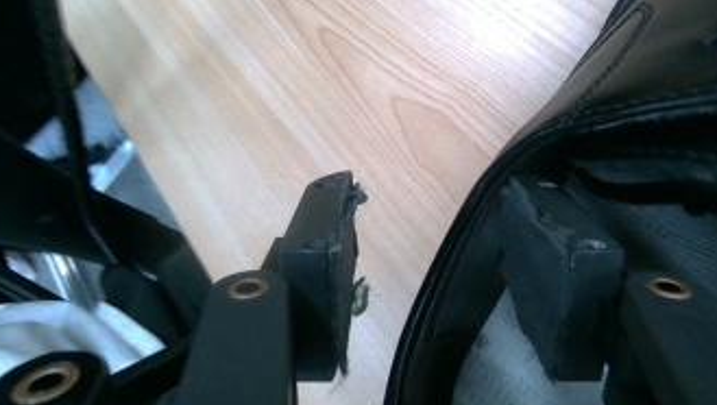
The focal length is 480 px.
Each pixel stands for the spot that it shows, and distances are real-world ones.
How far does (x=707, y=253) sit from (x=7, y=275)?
1.279 metres

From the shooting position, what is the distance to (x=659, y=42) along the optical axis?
72 millimetres

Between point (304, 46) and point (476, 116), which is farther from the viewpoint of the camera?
point (304, 46)

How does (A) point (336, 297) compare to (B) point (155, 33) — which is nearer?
(A) point (336, 297)

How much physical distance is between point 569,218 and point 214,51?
0.789 ft

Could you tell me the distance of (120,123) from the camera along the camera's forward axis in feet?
0.975

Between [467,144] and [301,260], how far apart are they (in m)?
0.134

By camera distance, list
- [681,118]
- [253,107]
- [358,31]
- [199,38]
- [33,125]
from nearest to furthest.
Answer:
1. [681,118]
2. [358,31]
3. [253,107]
4. [199,38]
5. [33,125]

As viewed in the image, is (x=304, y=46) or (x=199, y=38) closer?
(x=304, y=46)

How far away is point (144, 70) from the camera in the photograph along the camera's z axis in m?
0.295

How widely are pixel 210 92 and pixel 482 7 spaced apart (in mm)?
153

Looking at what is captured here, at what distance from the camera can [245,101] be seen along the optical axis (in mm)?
253

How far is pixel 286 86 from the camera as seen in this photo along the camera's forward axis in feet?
0.793

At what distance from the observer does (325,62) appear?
0.233m

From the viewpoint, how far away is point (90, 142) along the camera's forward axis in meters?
1.255

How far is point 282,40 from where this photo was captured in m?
0.248

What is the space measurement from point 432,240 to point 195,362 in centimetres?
14.5

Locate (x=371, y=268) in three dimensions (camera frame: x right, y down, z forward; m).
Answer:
(0.006, 0.028, 0.204)

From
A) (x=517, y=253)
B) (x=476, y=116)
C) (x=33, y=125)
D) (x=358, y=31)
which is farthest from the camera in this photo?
(x=33, y=125)

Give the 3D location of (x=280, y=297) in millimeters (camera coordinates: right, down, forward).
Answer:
(-11, 13, 68)

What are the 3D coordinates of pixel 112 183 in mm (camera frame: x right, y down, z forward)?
(-624, -49, 1246)

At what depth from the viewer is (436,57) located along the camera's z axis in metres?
0.205

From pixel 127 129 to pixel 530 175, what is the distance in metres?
0.267
